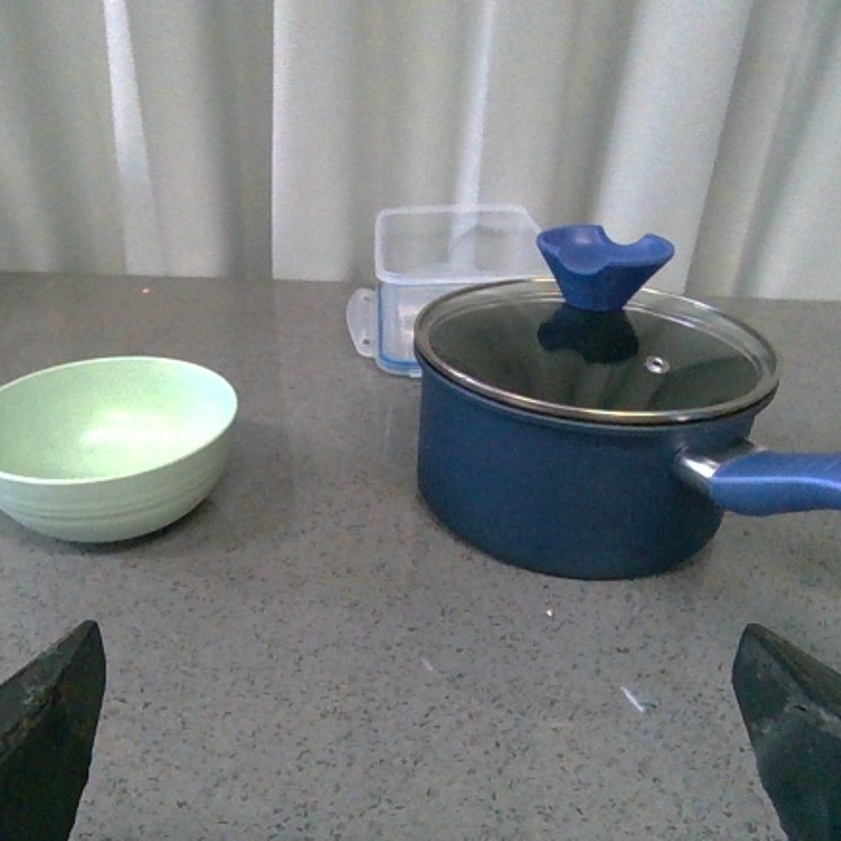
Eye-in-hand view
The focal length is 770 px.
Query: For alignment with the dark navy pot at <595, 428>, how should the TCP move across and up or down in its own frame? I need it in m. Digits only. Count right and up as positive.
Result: 0.093, -0.069
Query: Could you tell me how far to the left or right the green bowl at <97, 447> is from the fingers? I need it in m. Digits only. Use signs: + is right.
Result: -0.146
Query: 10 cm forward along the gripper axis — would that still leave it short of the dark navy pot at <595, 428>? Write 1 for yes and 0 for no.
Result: 1
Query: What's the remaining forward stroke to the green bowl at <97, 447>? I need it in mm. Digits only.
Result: 303
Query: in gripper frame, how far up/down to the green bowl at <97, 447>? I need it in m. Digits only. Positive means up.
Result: -0.134
